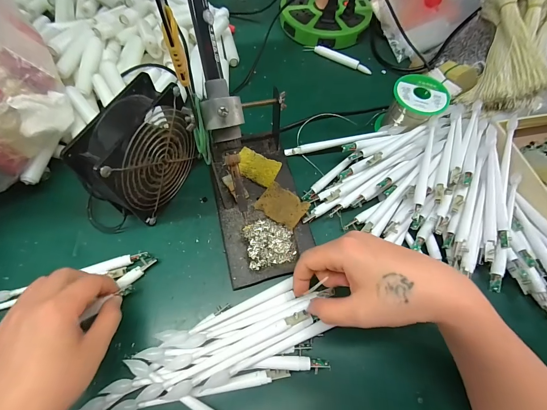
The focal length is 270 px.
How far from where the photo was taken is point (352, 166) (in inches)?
13.38

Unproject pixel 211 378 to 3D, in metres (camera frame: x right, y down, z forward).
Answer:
(-0.053, 0.147, 0.229)

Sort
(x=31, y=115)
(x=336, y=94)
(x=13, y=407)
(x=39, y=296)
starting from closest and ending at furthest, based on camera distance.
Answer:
(x=13, y=407), (x=39, y=296), (x=31, y=115), (x=336, y=94)

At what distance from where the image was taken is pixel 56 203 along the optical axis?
320mm

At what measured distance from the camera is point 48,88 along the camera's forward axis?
0.300 meters

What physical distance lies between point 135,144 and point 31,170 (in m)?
0.167

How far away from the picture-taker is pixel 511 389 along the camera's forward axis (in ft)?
0.697

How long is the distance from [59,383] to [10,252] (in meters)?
0.191

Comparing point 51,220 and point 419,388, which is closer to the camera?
point 419,388

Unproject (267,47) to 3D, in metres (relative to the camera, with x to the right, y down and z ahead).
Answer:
(-0.011, -0.266, 0.455)

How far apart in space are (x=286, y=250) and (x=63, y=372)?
21.0 centimetres

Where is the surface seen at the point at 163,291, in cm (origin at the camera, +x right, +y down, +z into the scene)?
(-11.8, 9.2, 28.9)

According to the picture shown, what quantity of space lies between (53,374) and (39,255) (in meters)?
0.163

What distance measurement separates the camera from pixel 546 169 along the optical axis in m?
0.331

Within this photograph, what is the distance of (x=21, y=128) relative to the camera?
0.280m

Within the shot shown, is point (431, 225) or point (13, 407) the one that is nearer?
point (13, 407)

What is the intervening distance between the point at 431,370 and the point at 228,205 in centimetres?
26.7

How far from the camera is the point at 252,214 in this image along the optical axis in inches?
12.66

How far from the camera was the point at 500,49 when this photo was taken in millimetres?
371

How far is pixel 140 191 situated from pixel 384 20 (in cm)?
47.4

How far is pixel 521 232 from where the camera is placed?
30.7 centimetres

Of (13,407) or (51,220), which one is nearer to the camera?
(13,407)

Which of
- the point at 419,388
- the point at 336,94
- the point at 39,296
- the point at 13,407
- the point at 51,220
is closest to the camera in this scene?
the point at 13,407
